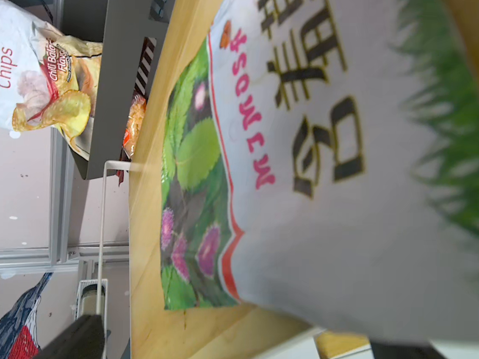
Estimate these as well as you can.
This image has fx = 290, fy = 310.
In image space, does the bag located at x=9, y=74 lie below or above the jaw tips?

above

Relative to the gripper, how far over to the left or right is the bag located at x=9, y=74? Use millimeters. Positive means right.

-244

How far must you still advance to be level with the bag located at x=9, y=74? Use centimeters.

24.7

